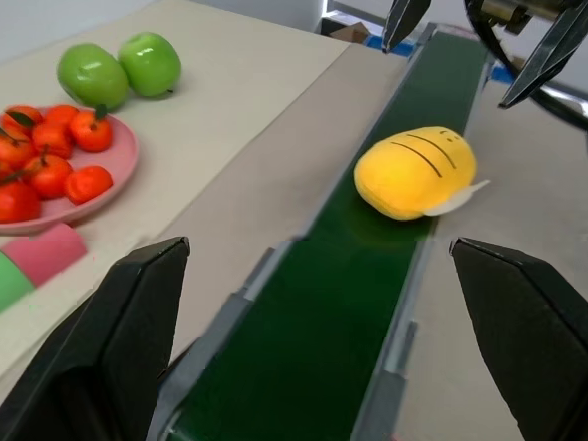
Input: closer to camera: the spot at pixel (33, 176) or the spot at pixel (79, 125)? Use a full sentence.
Output: Comparing the spot at pixel (33, 176) with the spot at pixel (79, 125), the nearer to the camera is the spot at pixel (33, 176).
Input: Measure how far the spot at pixel (341, 69) and the spot at pixel (27, 304) are from each other. Answer in cm. Round it. Use a full sentence.
Output: The straight-line distance between the spot at pixel (341, 69) and the spot at pixel (27, 304) is 53 cm.
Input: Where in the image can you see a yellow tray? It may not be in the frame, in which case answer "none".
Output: none
Input: Nearer to camera: the toy located at (415, 172), or the spot at pixel (377, 410)? Use a full sentence. It may not be in the frame, in which case answer "none".
Output: Weighing the toy located at (415, 172) against the spot at pixel (377, 410) for camera distance, the nearer is the spot at pixel (377, 410).
